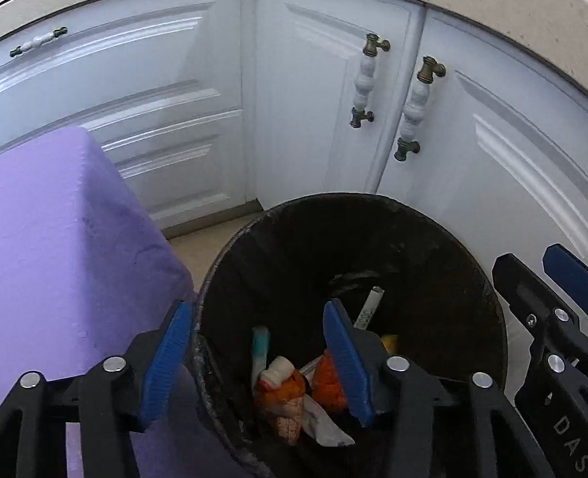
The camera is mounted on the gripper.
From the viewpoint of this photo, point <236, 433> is 16 cm away.
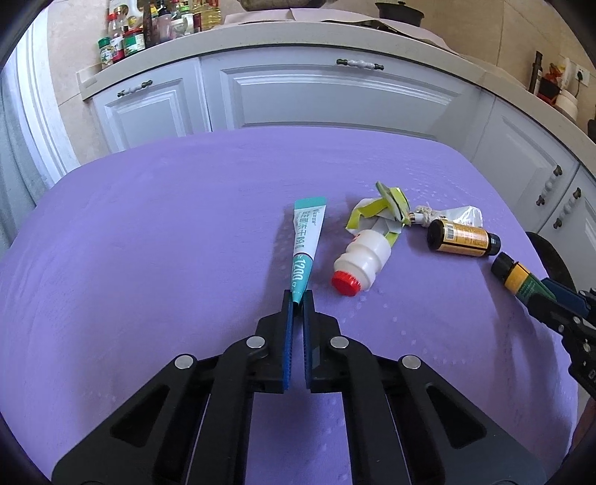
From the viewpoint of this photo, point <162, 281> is 14 cm away.
